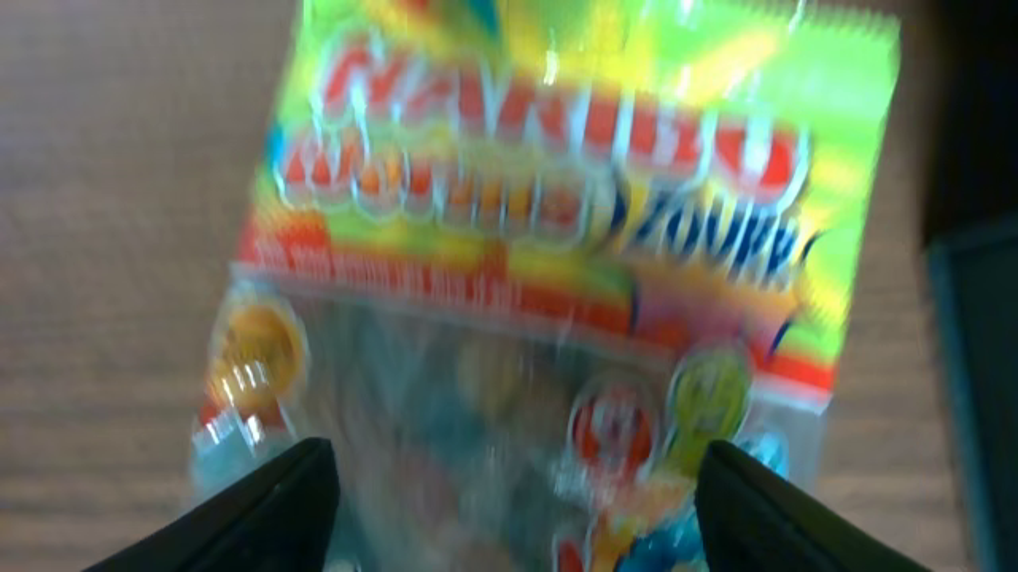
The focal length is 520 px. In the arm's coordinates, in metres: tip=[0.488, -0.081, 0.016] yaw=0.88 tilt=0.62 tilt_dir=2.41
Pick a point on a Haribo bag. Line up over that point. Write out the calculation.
Haribo bag: at (535, 304)
Going straight down, the gripper lands at: (508, 464)
Offset right in the picture ≈ 0.005 m
Offset up in the picture ≈ 0.031 m
Picture right, in the arm's axes = (cos(yaw), sin(yaw)) = (cos(0.88), sin(0.88)) = (0.637, 0.771)
Picture up, in the arm's axes = (-sin(yaw), cos(yaw)) = (-0.771, 0.637)
Move = offset right × picture right + offset up × picture up = 0.005 × (0.637, 0.771) + 0.031 × (-0.771, 0.637) = (-0.021, 0.024) m
Target = tip + move = (0.488, -0.081) + (-0.021, 0.024) = (0.467, -0.057) m
Distance to move = √((-0.021)² + 0.024²) = 0.032 m
Lined up before moving (within 0.02 m)? 0.032 ≥ 0.02, so no
